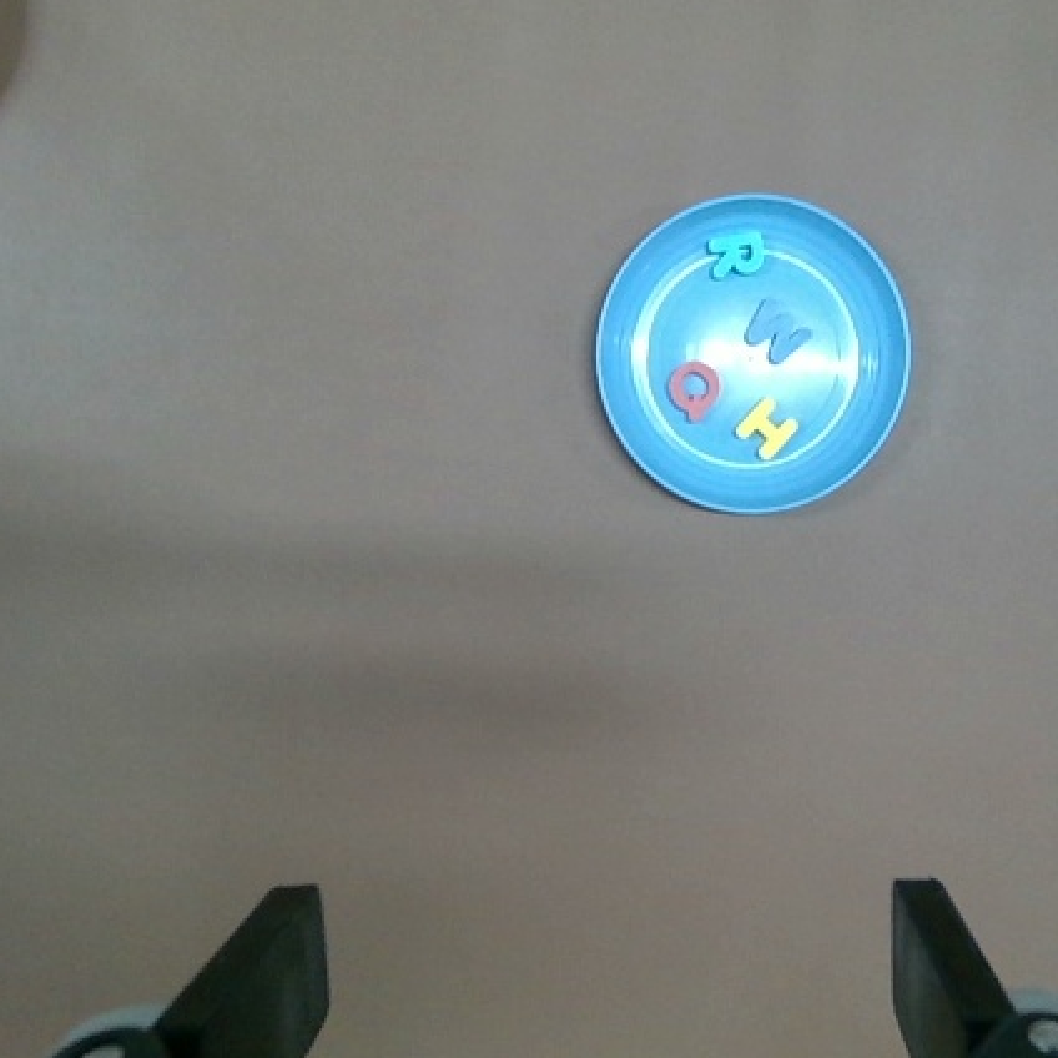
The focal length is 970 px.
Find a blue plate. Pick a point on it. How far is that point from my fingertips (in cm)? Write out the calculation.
Where the fingertips would meet: at (610, 894), depth ≈ 16.4 cm
Blue plate: at (754, 340), depth ≈ 62.1 cm
Forward = object depth - fingertip depth = 62.1 - 16.4 = 45.7 cm
Right of the fingertips ≈ 6.3 cm
Down from the fingertips ≈ -19.0 cm
Total distance = √(forward² + right² + down²) = √(45.7² + 6.3² + (-19.0)²) = 49.9 cm
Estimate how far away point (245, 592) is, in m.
0.638
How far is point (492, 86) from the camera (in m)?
0.606
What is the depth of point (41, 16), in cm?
59.5
